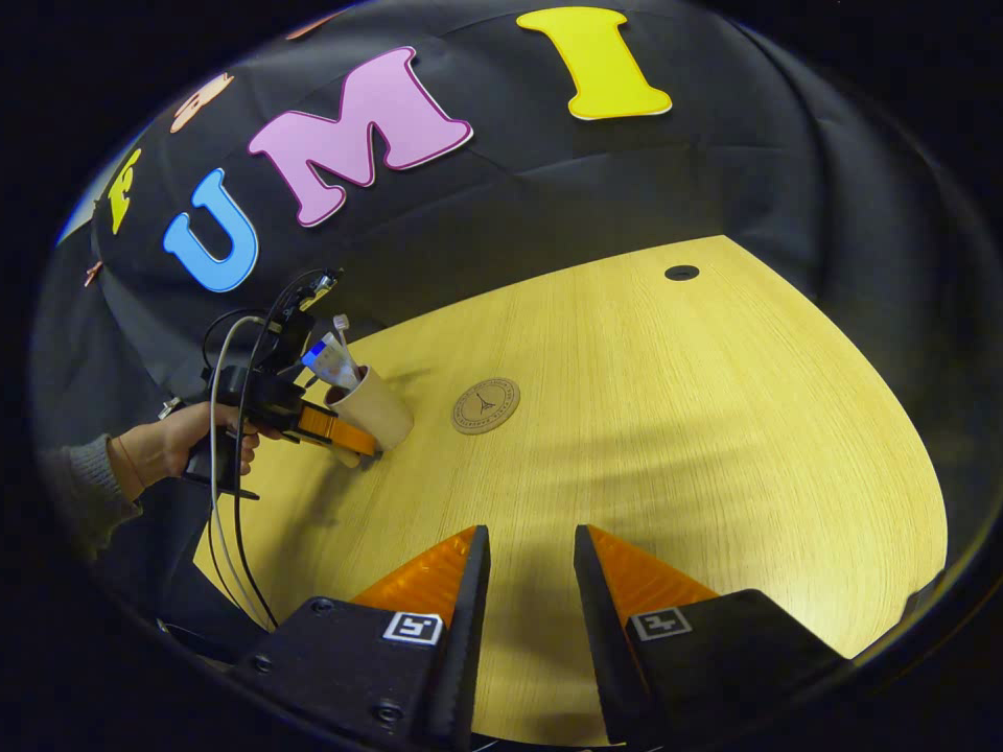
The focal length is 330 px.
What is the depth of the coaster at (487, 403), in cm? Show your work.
Real size ≈ 9.1 cm
Opposite edges: (452, 422), (518, 389)
Size in the image = √((518 - 452)² + (422 - 389)²) = 74 px
Distance = focal length × real size / size in the image = 330 × 9.1 / 74 = 40.6 cm
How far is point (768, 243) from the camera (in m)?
0.446
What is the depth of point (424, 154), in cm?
39.7
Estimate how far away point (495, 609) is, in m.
0.196
